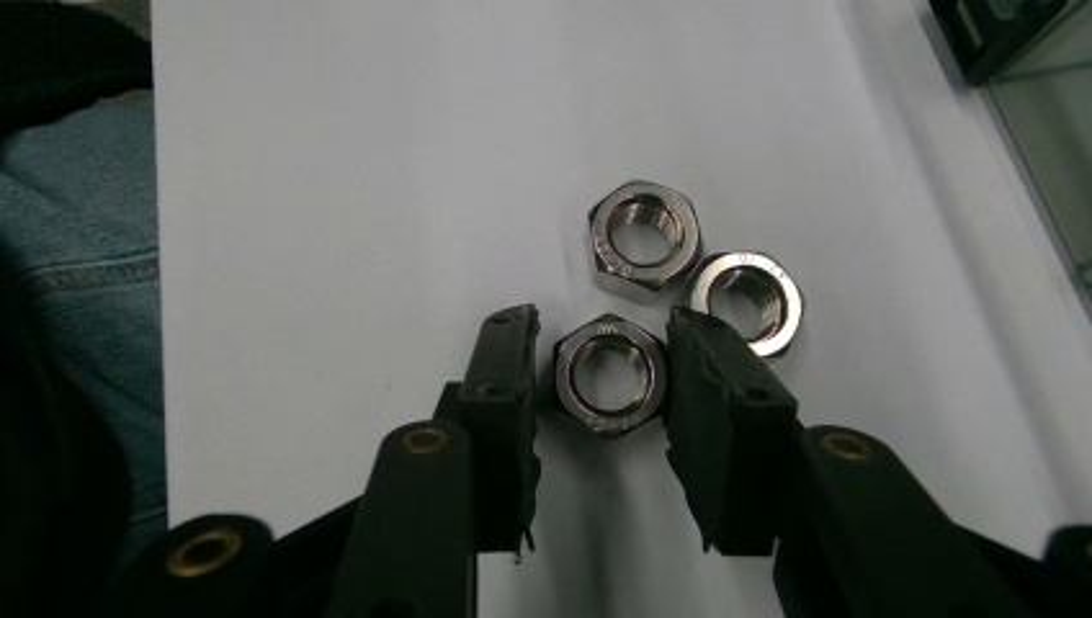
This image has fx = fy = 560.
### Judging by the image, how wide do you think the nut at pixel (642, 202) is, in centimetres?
approximately 2.1 centimeters

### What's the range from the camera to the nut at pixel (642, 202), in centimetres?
approximately 11.3 centimeters

